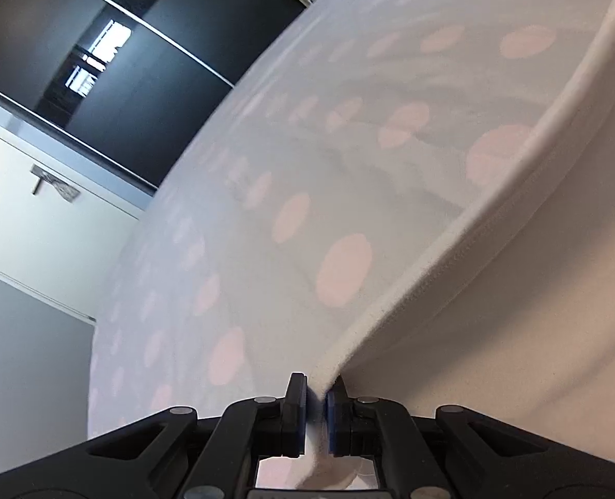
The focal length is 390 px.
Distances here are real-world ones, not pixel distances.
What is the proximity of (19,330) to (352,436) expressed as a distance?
233.2 cm

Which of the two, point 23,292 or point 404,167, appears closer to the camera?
point 404,167

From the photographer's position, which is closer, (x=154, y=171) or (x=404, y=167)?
(x=404, y=167)

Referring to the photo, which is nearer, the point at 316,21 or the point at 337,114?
the point at 337,114

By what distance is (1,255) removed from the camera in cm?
184.8

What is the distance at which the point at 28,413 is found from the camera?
133.0 centimetres

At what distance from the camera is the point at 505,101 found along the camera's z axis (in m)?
0.30

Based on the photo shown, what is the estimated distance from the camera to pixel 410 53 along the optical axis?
1.560 ft

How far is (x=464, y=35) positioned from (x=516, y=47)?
0.10 m

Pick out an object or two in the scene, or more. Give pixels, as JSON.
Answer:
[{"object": "cream garment", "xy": [590, 278]}]

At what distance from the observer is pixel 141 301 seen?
79.3 cm

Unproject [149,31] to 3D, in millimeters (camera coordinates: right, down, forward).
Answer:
(-887, -1256, 1801)

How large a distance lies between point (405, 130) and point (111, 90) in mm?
2073

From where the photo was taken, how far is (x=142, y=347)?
0.65 metres

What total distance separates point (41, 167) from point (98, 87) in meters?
0.56

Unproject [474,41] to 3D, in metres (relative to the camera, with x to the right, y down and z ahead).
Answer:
(0.194, -0.256, 0.383)

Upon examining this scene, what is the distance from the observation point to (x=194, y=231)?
72.1cm

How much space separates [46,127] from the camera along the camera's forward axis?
69.74 inches
